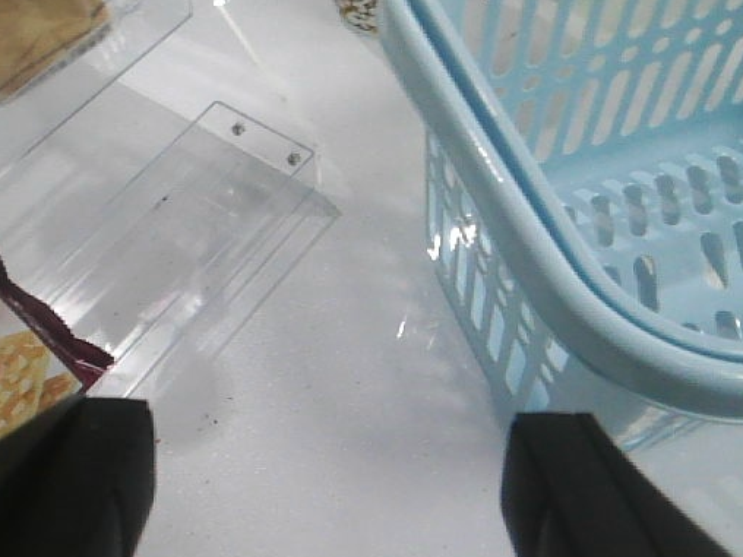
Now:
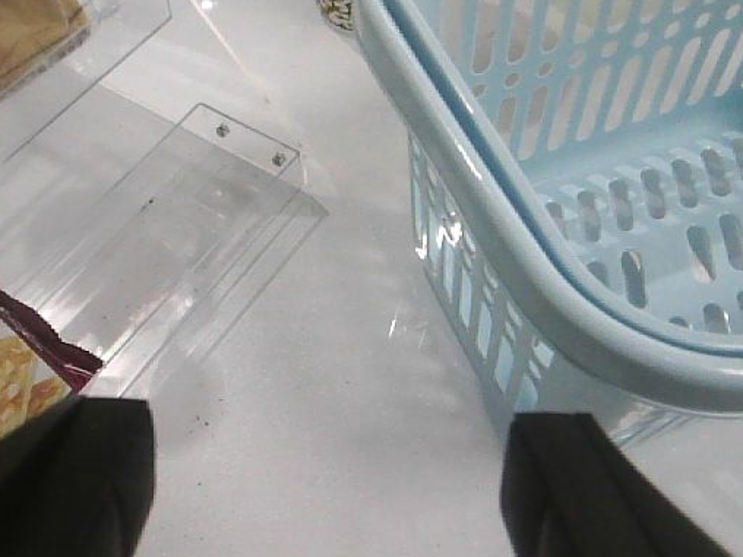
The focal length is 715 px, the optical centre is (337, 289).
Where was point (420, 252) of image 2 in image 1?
[432, 253]
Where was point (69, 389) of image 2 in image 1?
[80, 385]
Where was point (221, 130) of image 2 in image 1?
[237, 129]
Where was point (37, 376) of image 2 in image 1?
[49, 371]
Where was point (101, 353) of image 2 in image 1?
[111, 349]
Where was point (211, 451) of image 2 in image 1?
[220, 447]
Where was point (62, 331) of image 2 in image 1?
[74, 326]
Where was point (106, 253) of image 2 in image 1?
[119, 249]
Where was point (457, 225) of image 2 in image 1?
[472, 227]
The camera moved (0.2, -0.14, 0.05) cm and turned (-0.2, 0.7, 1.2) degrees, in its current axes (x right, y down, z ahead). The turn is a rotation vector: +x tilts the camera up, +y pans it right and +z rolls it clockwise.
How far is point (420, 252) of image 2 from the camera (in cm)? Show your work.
Match in image 1: (432, 253)
Lens distortion: small
With the camera's turn undone = (432, 253) rotated by (0.2, -0.7, -1.2) degrees = (422, 249)
Disparity in y = 249 - 252 = -3 px, too small to triangulate
Depth by eye ≈ 41.0 cm
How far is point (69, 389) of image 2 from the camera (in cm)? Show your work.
Match in image 1: (80, 385)
Lens distortion: small
With the camera's turn undone = (80, 385) rotated by (0.2, -0.7, -1.2) degrees = (72, 388)
Disparity in x = 72 - 69 = 3 px, too small to triangulate
Depth by eye ≈ 36.1 cm
